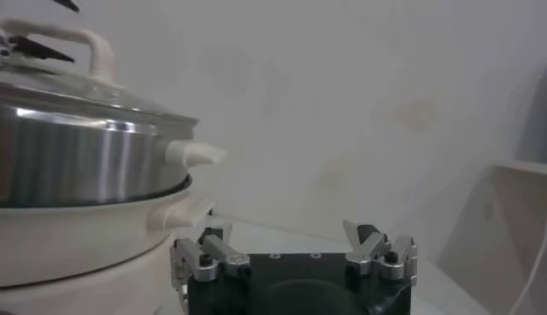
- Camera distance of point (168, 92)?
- 66cm.
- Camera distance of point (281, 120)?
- 65cm.
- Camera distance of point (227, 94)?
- 65cm.
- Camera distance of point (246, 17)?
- 63cm.
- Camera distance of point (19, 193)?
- 17cm.
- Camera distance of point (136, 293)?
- 25cm.
